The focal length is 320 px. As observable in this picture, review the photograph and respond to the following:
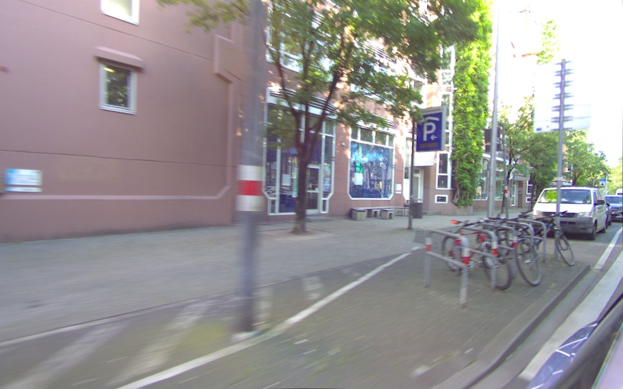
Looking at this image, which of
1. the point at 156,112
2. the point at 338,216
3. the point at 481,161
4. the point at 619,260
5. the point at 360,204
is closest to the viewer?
the point at 619,260

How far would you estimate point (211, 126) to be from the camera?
1113cm

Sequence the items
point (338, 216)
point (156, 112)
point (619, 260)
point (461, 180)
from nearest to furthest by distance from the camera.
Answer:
1. point (619, 260)
2. point (156, 112)
3. point (338, 216)
4. point (461, 180)

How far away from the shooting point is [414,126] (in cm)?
1191

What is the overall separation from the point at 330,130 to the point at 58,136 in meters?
10.4

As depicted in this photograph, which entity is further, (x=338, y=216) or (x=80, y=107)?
(x=338, y=216)

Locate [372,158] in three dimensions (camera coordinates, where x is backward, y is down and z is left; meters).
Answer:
(-17.40, -1.69, -3.51)

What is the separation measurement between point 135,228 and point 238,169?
386 centimetres

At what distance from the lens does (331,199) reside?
1506 centimetres

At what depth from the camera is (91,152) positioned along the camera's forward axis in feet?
28.9

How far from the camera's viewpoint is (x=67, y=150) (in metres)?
8.45

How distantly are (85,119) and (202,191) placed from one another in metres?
3.79

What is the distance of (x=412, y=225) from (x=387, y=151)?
6.67 meters

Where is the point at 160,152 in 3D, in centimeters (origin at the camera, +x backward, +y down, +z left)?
(-998, -114, 456)

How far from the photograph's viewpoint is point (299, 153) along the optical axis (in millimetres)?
10152

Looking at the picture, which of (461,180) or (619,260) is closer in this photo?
(619,260)

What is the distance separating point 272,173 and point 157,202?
4563 mm

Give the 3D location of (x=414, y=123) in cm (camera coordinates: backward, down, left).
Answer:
(-1193, -240, -398)

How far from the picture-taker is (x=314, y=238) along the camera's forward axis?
9209 mm

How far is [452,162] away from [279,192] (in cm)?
1230

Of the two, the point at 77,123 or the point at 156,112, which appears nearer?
the point at 77,123

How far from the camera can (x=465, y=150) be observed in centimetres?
2006

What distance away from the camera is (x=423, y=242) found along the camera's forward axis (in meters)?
9.11
